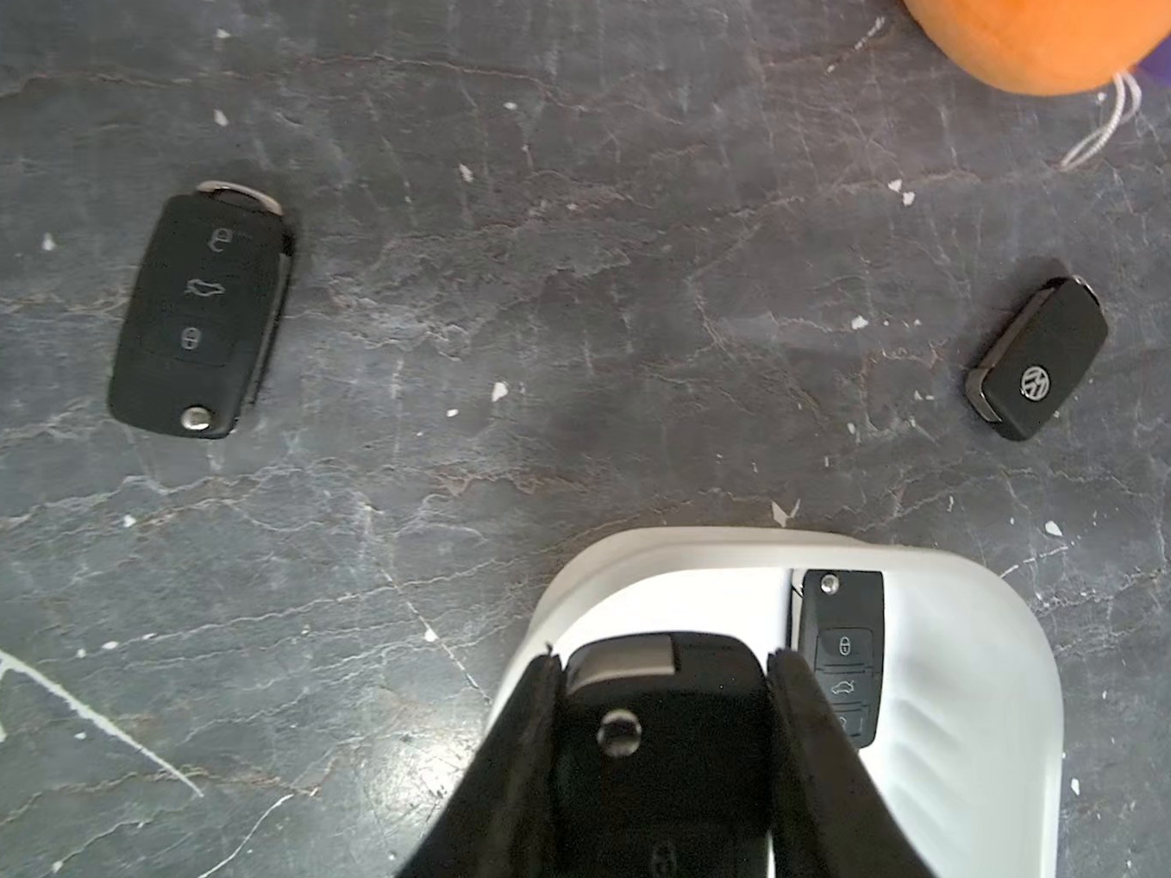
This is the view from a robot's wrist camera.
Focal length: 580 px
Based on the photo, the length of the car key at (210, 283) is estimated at 2.7 in.
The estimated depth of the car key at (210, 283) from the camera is 6.4 in.
